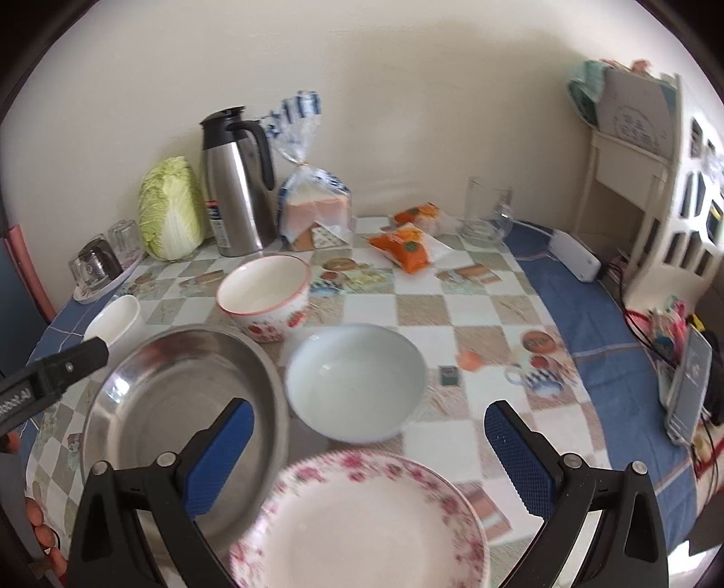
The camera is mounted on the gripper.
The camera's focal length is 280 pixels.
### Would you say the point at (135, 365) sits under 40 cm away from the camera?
Yes

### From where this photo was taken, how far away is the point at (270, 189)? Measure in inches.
The point at (270, 189) sits about 15.9 in away.

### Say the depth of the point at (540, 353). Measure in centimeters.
Approximately 28.7 cm.

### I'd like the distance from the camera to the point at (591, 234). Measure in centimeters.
That's 51.3 cm.

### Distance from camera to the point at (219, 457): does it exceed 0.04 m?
Yes

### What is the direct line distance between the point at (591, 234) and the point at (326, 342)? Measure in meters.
Just about 0.705 m.

